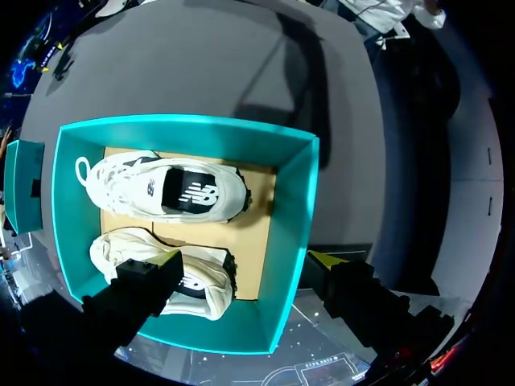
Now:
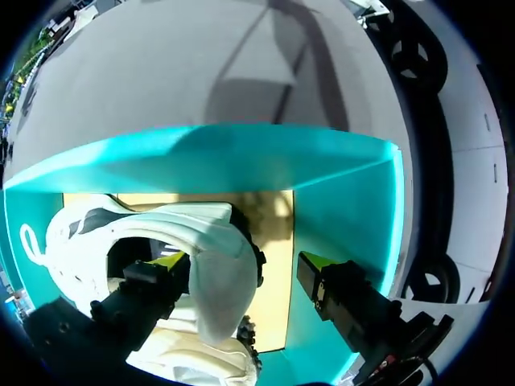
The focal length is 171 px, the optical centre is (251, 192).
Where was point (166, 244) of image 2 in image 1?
[193, 182]
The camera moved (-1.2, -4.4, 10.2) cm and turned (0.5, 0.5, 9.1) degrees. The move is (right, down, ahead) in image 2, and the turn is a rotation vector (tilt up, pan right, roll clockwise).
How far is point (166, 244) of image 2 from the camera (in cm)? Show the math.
Match in image 1: (193, 182)
Lens distortion: too large to triangulate
Estimated depth ≈ 12.9 cm
